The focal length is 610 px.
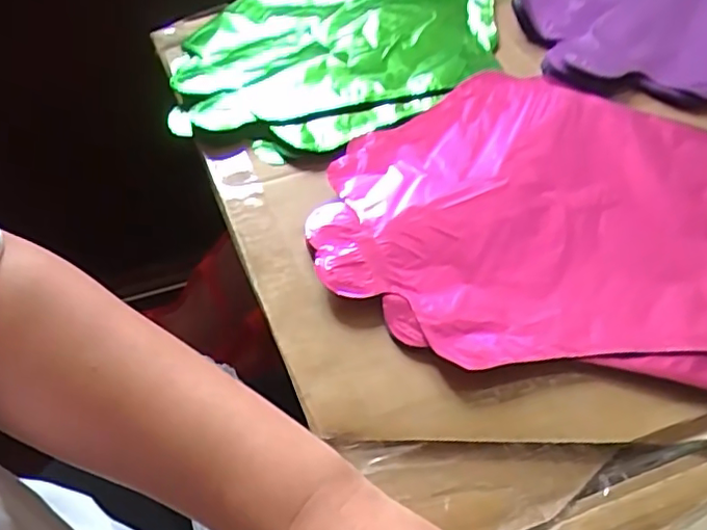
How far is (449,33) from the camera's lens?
0.532m

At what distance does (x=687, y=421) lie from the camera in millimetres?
305

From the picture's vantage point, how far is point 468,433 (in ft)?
0.967

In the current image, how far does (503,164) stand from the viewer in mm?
407

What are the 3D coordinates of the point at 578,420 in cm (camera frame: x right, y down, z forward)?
(10.3, 7.3, 30.1)

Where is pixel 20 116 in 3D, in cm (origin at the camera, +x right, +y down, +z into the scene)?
(-25.4, -11.4, 44.1)

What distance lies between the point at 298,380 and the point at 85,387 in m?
0.107

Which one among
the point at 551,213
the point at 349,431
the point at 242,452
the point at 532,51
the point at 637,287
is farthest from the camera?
the point at 532,51

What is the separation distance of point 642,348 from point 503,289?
0.070 m

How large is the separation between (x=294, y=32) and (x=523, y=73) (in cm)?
19.9

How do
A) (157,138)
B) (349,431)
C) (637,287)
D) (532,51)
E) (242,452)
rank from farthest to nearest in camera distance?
(532,51) → (157,138) → (637,287) → (349,431) → (242,452)

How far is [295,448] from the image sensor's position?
0.243 m

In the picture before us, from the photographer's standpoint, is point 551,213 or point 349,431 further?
point 551,213

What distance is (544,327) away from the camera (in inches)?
12.89

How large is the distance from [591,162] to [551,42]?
0.150 meters

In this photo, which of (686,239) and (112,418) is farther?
(686,239)

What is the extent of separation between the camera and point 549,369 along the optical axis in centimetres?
31.6

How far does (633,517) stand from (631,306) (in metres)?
0.110

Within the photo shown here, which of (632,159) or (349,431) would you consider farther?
(632,159)

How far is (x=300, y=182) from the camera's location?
16.07 inches

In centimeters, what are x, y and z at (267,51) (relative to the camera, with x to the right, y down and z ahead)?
(-7.4, -18.2, 52.4)

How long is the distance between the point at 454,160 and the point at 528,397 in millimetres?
172

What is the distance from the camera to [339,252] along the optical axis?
0.348 meters
